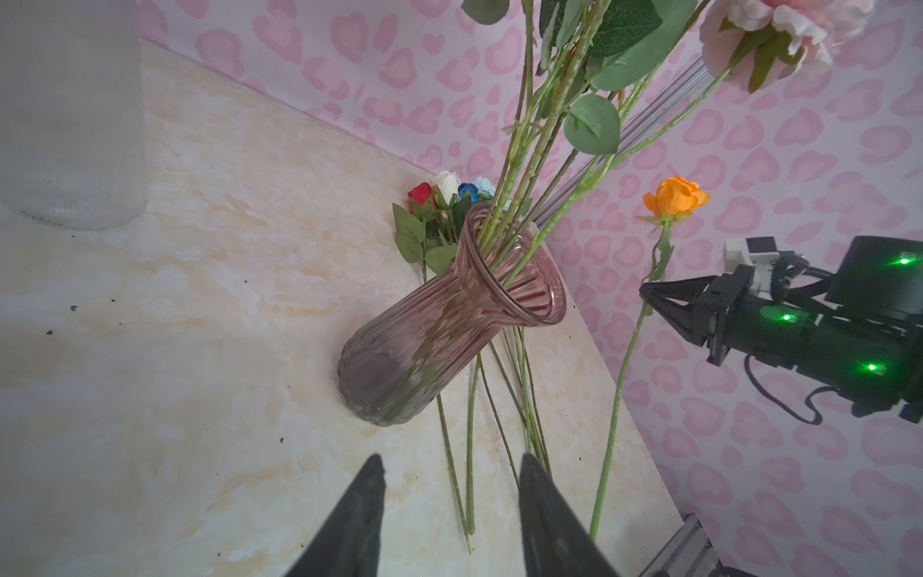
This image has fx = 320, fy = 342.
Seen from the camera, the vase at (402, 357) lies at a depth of two hundred seventy-four millimetres.
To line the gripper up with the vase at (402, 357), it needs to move thirty-seven millimetres left.
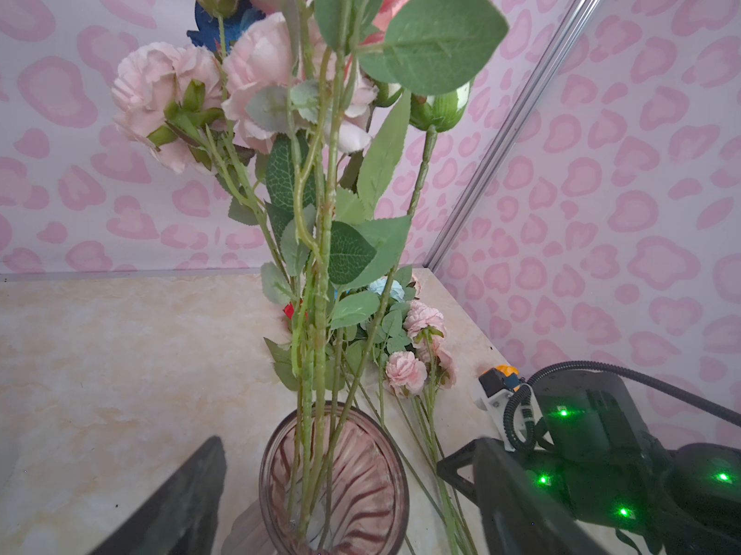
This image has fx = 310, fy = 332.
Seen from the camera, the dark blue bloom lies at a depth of two hundred nine millimetres.
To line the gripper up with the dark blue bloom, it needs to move ninety-one millimetres left.
